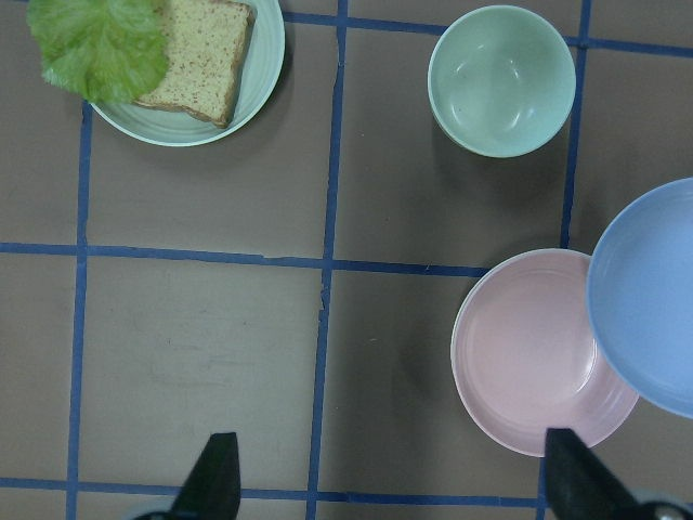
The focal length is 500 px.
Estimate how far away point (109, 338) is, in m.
0.501
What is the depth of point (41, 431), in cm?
50.2
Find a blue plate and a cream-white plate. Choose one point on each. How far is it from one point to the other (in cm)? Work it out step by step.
Blue plate: pixel (641, 268), depth ~ 46.0 cm
Cream-white plate: pixel (157, 127), depth ~ 48.4 cm
Gap across the image ~ 47.3 cm
Depth gap = 48.4 - 46.0 = 2.4 cm
Distance = sqrt(gap across the image**2 + depth gap**2) = sqrt(47.3**2 + 2.4**2) = 47.4 cm
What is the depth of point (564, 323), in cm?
51.6
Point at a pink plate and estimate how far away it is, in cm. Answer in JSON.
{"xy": [531, 371], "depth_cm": 51.7}
